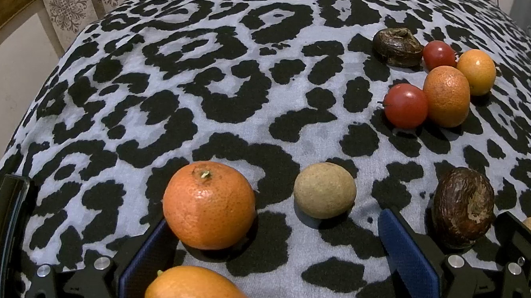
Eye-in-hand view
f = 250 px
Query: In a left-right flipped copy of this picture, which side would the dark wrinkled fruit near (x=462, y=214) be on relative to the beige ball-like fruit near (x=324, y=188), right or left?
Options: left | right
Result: left
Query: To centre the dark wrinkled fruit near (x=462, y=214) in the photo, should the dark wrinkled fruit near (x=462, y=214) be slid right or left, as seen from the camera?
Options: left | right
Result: left
